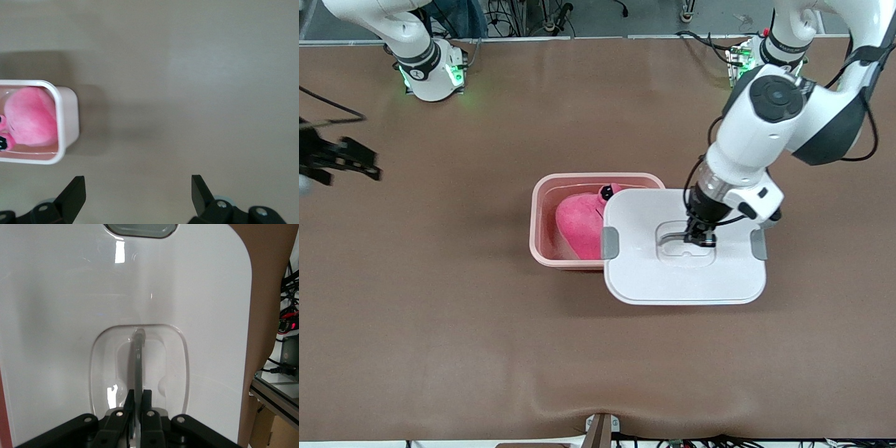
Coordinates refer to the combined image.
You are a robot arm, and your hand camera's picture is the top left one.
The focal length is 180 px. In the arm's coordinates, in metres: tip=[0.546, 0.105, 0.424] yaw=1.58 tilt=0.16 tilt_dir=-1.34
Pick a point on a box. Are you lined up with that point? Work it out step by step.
Box: at (68, 121)
Going straight down, the gripper lands at: (166, 111)
Gap right in the picture: about -0.277 m
Gap up in the picture: about -0.018 m
Picture right, in the arm's axes = (cos(yaw), sin(yaw)) = (cos(1.58), sin(1.58)) = (-0.009, 1.000)
Picture up, in the arm's axes = (-sin(yaw), cos(yaw)) = (-1.000, -0.009)
Move = gap right * picture right + gap up * picture up = -0.277 * (-0.009, 1.000) + (-0.018) * (-1.000, -0.009) = (0.020, -0.277) m
Target = tip + move = (0.546, 0.105) + (0.020, -0.277) = (0.566, -0.172) m
Distance to move = sqrt(0.020^2 + (-0.277)^2) = 0.278 m
Lined up (within 0.02 m)? 0.278 >= 0.02, so no
